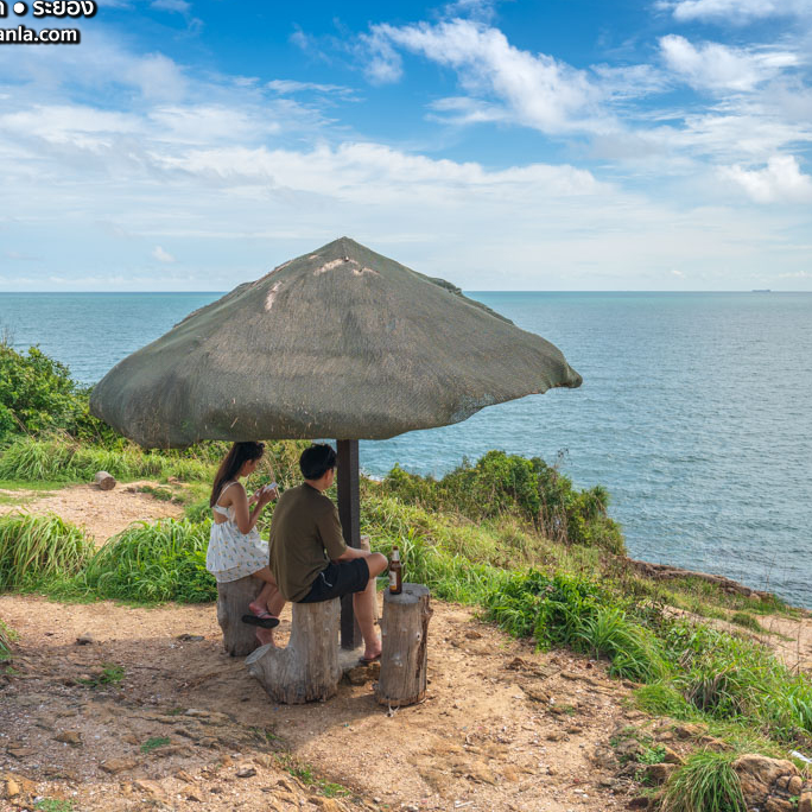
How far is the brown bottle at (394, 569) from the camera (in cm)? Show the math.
Endpoints: (394, 545), (395, 594)
True size: about 34.8 cm
Size in the image = sqrt((395 - 394)^2 + (594 - 545)^2) = 49 px
Focal length: about 760 px
Distance = focal length * true size / size in the image = 760 * 34.8 / 49 = 539.8 cm
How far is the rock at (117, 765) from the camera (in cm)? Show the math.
Endpoints: (99, 767), (138, 761)
True size: about 21.5 cm
Size in the image = sqrt((138 - 99)^2 + (767 - 761)^2) = 39 px
Distance = focal length * true size / size in the image = 760 * 21.5 / 39 = 419.0 cm
